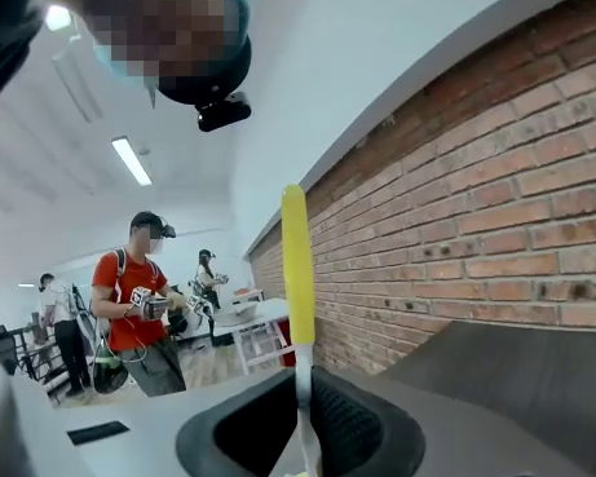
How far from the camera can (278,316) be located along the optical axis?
1.05 meters

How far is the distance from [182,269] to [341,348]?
331.8 centimetres

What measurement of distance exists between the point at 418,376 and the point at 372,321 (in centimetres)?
53.3

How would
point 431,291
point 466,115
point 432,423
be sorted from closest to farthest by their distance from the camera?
point 432,423
point 466,115
point 431,291

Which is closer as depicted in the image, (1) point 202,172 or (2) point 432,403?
(2) point 432,403

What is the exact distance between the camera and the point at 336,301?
1047mm

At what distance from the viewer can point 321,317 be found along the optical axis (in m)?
1.24

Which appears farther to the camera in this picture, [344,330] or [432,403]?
[344,330]

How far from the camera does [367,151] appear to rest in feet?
2.35

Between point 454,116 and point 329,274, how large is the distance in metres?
0.91

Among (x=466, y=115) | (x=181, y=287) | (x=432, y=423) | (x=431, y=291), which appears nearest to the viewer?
(x=432, y=423)

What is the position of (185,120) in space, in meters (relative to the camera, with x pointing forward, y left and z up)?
(2.207, 1.432, 1.537)

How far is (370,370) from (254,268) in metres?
2.79

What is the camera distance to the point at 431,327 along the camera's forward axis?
0.51 m

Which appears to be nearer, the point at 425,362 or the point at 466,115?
the point at 425,362

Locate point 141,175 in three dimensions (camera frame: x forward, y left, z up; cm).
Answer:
(256.0, 237.0, 103.3)

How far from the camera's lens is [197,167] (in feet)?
10.68

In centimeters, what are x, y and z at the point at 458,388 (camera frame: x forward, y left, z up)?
(19.8, -26.0, -23.4)

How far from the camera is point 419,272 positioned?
0.56m

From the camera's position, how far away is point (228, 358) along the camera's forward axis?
2.17 m

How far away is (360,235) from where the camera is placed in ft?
2.69

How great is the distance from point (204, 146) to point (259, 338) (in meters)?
2.90

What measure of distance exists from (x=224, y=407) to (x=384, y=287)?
75.7 cm
